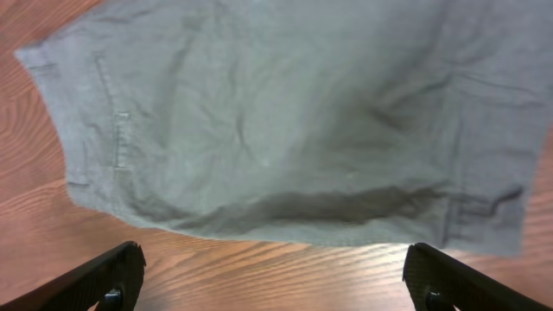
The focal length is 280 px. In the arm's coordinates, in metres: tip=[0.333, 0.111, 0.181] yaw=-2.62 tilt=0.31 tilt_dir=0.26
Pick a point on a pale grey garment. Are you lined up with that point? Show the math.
Pale grey garment: at (325, 122)
Spot straight below the gripper: (333, 126)
Gap right in the picture ≈ -0.008 m
Gap up in the picture ≈ 0.004 m
Picture right, in the arm's axes = (cos(yaw), sin(yaw)) = (cos(-2.62), sin(-2.62)) = (-0.867, -0.498)
Picture up, in the arm's axes = (-sin(yaw), cos(yaw)) = (0.498, -0.867)
Move = gap right × picture right + gap up × picture up = -0.008 × (-0.867, -0.498) + 0.004 × (0.498, -0.867) = (0.009, 0.001) m
Goal = tip + move = (0.333, 0.111) + (0.009, 0.001) = (0.342, 0.112) m
Distance to move = √(0.009² + 0.001²) = 0.009 m
Lined up (within 0.02 m)? 0.009 < 0.02, so yes
